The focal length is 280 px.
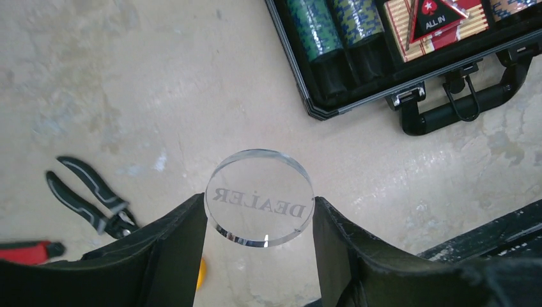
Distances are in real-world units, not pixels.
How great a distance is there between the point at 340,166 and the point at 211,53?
0.206 metres

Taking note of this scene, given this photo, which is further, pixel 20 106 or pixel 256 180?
pixel 20 106

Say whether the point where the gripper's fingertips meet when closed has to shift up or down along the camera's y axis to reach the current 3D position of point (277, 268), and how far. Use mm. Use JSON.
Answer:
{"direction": "down", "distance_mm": 123}

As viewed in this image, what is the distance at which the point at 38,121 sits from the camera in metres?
0.348

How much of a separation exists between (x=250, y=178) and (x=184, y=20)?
271mm

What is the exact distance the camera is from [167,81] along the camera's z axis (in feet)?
1.098

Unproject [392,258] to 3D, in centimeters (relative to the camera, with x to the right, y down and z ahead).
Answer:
(2.9, 2.6, 6.8)

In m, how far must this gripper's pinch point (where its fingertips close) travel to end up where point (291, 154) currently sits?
0.192

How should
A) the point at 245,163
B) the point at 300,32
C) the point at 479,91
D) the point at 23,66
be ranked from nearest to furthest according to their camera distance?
the point at 245,163 → the point at 300,32 → the point at 479,91 → the point at 23,66

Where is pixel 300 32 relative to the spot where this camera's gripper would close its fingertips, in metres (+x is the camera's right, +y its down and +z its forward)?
(0.034, -0.150, 0.135)

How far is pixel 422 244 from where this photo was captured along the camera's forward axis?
1.122 feet

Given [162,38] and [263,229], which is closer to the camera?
[263,229]

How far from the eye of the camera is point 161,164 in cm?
34.6

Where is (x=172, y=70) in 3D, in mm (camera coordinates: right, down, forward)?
(-124, -103, 333)

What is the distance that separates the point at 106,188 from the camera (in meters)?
0.348

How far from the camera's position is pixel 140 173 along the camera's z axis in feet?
1.146

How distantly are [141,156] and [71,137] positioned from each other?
0.094m

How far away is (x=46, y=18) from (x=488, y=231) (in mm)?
602

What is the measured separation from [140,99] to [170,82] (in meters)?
0.044

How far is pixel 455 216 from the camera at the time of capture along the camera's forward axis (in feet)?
1.102

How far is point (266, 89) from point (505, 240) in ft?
1.139

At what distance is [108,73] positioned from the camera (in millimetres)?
337

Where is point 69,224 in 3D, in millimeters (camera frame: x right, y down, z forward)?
(-272, 92, 361)

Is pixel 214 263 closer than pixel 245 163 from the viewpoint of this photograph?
No

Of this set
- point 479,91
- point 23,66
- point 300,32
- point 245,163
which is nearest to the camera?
point 245,163

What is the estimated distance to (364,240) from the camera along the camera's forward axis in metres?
0.086

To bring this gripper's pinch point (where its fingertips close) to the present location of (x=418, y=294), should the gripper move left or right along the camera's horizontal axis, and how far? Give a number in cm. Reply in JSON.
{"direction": "right", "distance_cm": 3.2}
